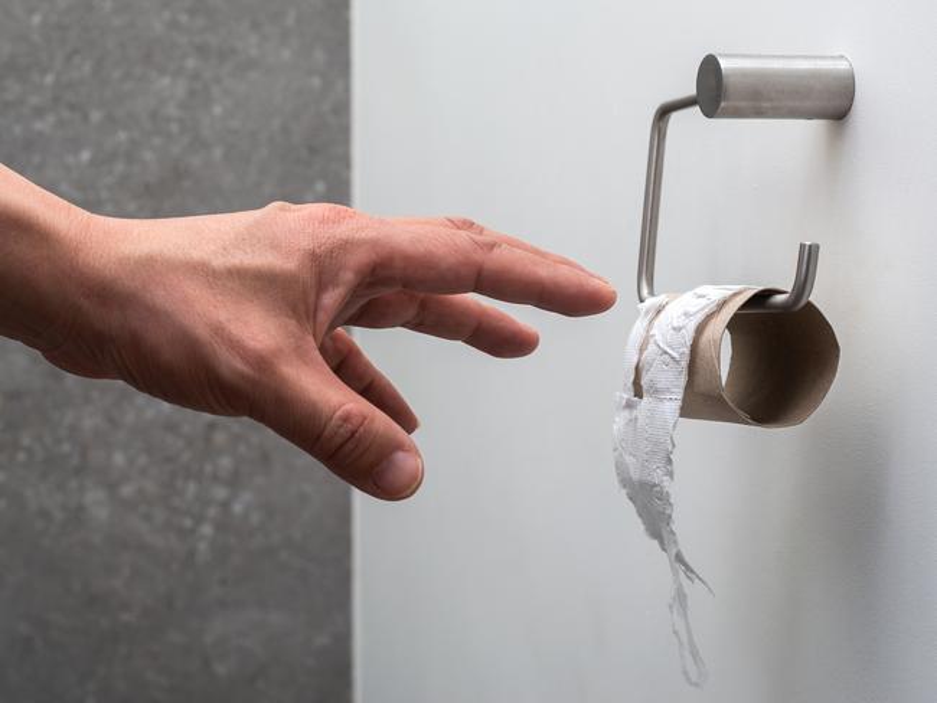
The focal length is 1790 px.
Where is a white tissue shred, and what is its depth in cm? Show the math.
Location: (655, 435)
Edge pixels: (658, 297), (692, 683)
Size in the image = sqrt((692 - 658)^2 + (683 - 297)^2) = 387 px
True size ≈ 12.3 cm
Depth = focal length * true size / size in the image = 1790 * 12.3 / 387 = 56.9 cm
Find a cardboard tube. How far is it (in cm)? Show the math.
Location: (761, 366)
Edge pixels: (686, 385), (838, 345)
Size in the image = sqrt((838 - 686)^2 + (385 - 345)^2) = 157 px
True size ≈ 5.0 cm
Depth = focal length * true size / size in the image = 1790 * 5.0 / 157 = 57.0 cm
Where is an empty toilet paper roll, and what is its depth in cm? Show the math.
Location: (701, 392)
Edge pixels: (684, 674), (753, 288)
Size in the image = sqrt((753 - 684)^2 + (674 - 288)^2) = 392 px
True size ≈ 12.5 cm
Depth = focal length * true size / size in the image = 1790 * 12.5 / 392 = 57.1 cm
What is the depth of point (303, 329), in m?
0.579
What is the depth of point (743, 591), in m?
0.649
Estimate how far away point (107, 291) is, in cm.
58.3
